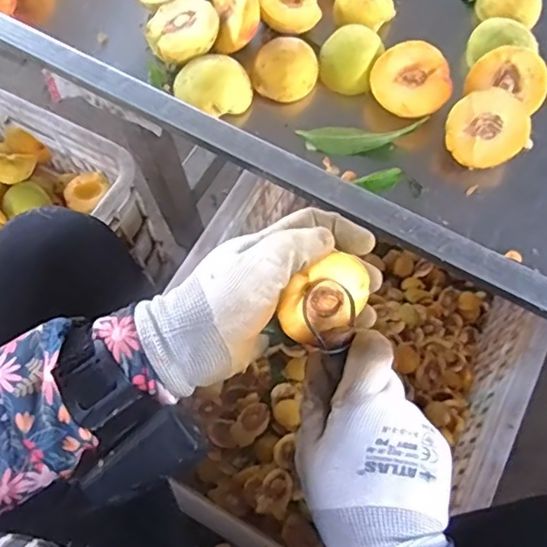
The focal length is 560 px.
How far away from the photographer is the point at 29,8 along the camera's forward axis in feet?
1.874

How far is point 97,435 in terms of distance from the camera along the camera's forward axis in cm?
30.9

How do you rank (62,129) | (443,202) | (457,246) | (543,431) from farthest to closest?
1. (543,431)
2. (62,129)
3. (443,202)
4. (457,246)

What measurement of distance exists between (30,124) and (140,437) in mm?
512

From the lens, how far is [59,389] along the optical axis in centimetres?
29.4

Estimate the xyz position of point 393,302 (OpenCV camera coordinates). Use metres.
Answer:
(0.159, 0.039, 0.741)

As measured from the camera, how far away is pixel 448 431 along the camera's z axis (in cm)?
61.8

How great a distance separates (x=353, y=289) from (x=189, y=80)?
0.248 m

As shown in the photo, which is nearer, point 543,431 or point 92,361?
point 92,361

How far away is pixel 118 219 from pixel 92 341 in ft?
1.190

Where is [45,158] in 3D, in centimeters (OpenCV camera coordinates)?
(-29.3, -14.8, 70.7)

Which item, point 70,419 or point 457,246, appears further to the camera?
point 457,246

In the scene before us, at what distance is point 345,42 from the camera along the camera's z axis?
0.486m

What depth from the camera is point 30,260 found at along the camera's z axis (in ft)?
1.283

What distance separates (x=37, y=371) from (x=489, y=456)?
1.297ft

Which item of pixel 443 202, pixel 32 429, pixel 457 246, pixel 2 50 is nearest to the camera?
pixel 32 429

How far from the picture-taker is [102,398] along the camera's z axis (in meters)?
0.299

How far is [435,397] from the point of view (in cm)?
63.9

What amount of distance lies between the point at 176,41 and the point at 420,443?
1.255ft

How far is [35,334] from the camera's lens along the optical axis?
0.313 m

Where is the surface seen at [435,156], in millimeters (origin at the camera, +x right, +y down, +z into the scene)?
(142, -102, 491)

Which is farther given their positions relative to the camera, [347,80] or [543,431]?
[543,431]

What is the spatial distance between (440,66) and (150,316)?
0.325m
